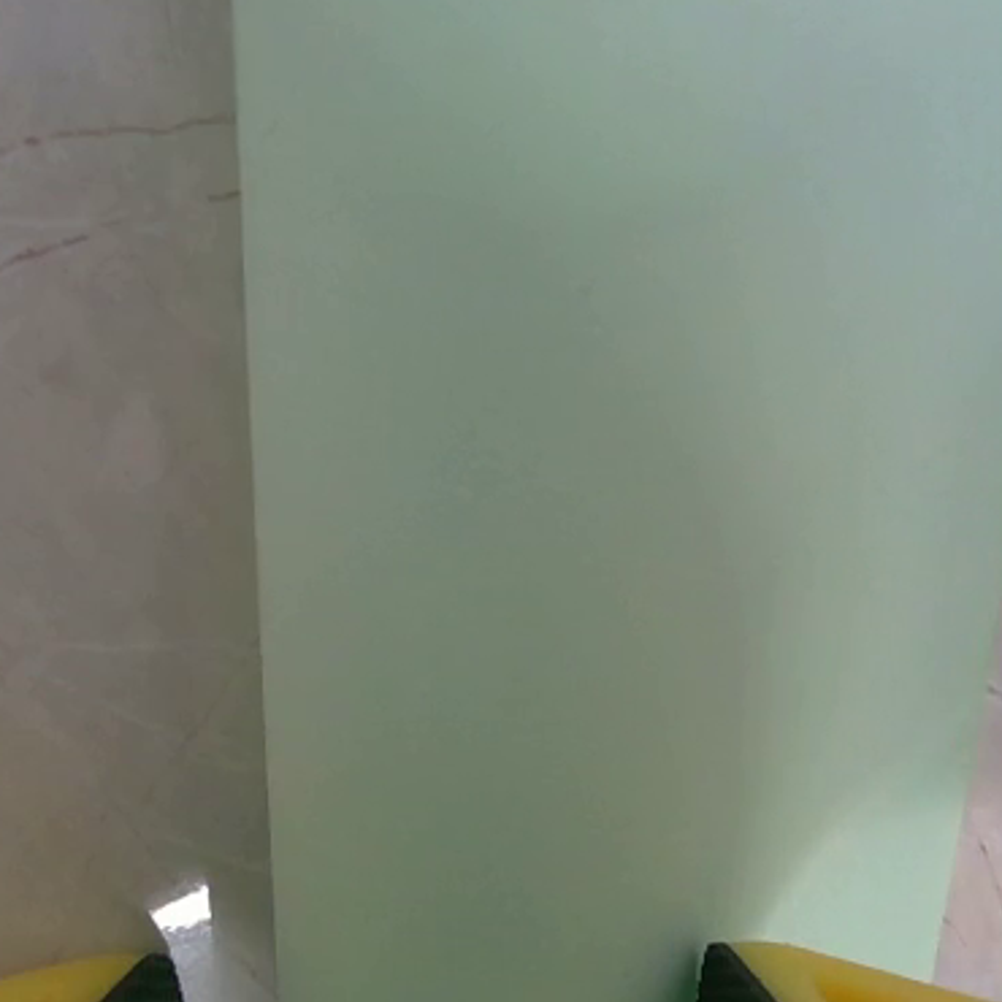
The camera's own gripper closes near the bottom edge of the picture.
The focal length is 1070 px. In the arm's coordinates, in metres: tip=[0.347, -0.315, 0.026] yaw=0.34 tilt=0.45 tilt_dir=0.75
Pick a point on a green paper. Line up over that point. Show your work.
Green paper: at (656, 245)
Spot straight below the gripper: (410, 969)
Gap right in the image ~ 0.021 m
Gap up in the image ~ 0.063 m
Image right, in the arm's axes = (cos(yaw), sin(yaw)) = (cos(0.34), sin(0.34)) = (0.943, 0.333)
Image up, in the arm's axes = (-sin(yaw), cos(yaw)) = (-0.333, 0.943)
Move = gap right * image right + gap up * image up = 0.021 * (0.943, 0.333) + 0.063 * (-0.333, 0.943) = (-0.001, 0.066) m
Target = tip + move = (0.347, -0.315) + (-0.001, 0.066) = (0.346, -0.249) m
Length of the move = sqrt((-0.001)**2 + 0.066**2) = 0.066 m
Lined up before moving (within 0.02 m)? 0.066 >= 0.02, so no
